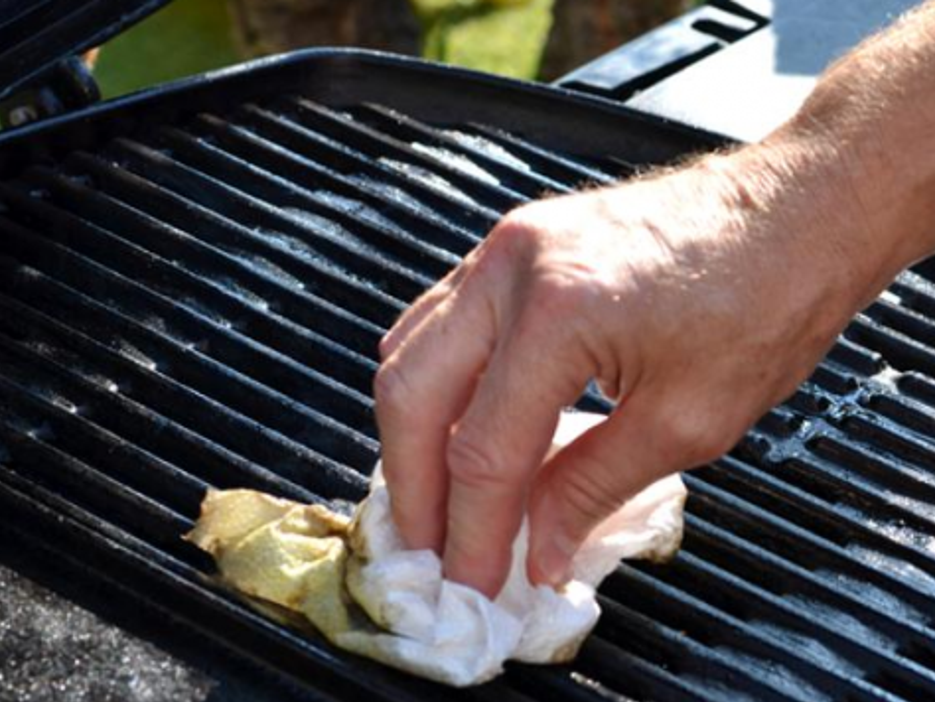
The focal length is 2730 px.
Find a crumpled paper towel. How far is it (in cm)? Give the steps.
Location: (415, 586)
Opposite edges: (190, 539), (671, 555)
Size in pixels = √((671 - 190)² + (555 - 539)²) = 481 px
True size ≈ 15.5 cm
Depth = focal length × true size / size in pixels = 2730 × 15.5 / 481 = 88.0 cm
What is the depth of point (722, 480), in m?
0.975
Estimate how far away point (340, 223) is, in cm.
108.4
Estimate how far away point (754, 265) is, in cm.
82.3
